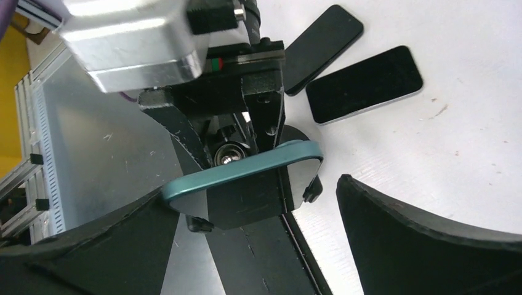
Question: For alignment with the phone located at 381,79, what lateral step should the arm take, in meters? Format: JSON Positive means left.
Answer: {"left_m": -0.164}

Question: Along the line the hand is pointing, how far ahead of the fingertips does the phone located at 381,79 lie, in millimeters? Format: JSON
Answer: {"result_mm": 219}

